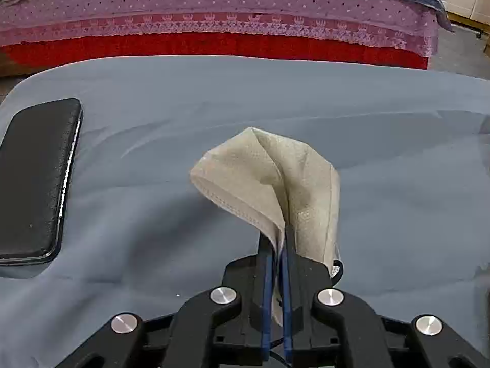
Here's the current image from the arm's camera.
Which horizontal direction in the frame leads the beige cloth located at (269, 179) to the black wallet?
A: right
B: left
B
Would the beige cloth located at (269, 179) be narrow enough for fingers opened to 10 centimeters?
A: Yes
B: No
A
